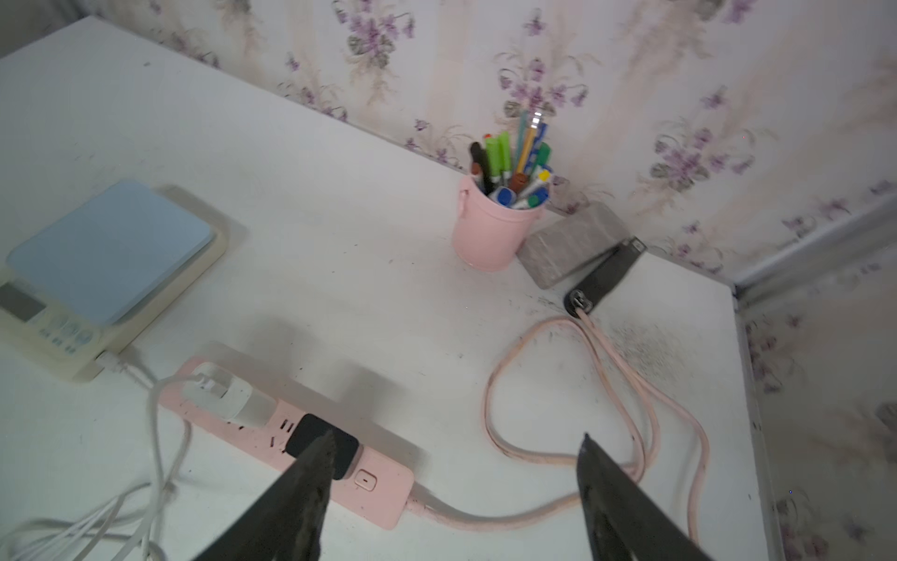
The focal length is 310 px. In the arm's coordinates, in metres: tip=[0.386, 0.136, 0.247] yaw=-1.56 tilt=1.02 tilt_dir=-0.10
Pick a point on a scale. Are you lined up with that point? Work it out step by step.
Scale: at (91, 279)
Going straight down, the gripper lands at: (411, 473)
Gap right in the picture ≈ -0.312 m
Gap up in the picture ≈ 0.143 m
Picture right, in the arm's axes = (cos(yaw), sin(yaw)) = (cos(-1.56), sin(-1.56)) = (0.011, -1.000)
Picture up, in the arm's axes = (-sin(yaw), cos(yaw)) = (1.000, 0.011)
Move = gap right × picture right + gap up × picture up = -0.312 × (0.011, -1.000) + 0.143 × (1.000, 0.011) = (0.140, 0.314) m
Goal = tip + move = (0.386, 0.136) + (0.140, 0.314) = (0.526, 0.450) m
Length of the move = √(0.140² + 0.314²) = 0.344 m
Lined up (within 0.02 m)? 0.344 ≥ 0.02, so no
